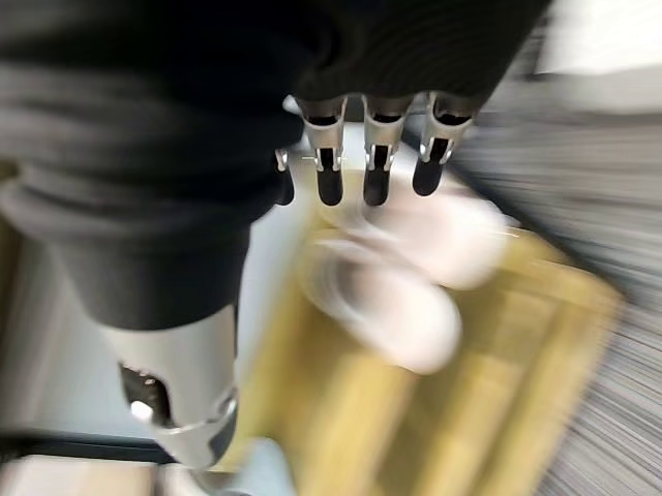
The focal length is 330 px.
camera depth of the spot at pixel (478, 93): 0.075 m
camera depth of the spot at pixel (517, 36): 0.061 m
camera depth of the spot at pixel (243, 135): 0.052 m
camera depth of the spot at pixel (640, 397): 0.496 m
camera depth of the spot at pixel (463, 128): 0.122 m
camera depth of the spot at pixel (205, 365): 0.065 m
